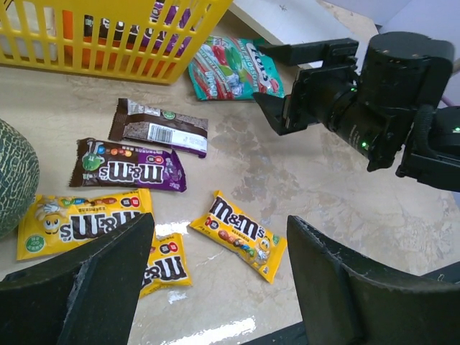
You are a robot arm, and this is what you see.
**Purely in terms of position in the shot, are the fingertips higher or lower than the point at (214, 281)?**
Higher.

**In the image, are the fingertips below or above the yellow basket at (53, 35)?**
Below.

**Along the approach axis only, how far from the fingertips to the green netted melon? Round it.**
6 centimeters.

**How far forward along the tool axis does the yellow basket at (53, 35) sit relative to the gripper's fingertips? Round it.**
22 centimeters.

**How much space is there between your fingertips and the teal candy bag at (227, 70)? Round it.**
35 centimeters.

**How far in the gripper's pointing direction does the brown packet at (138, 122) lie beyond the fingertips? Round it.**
21 centimeters.

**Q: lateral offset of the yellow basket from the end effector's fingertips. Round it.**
18 centimeters left.

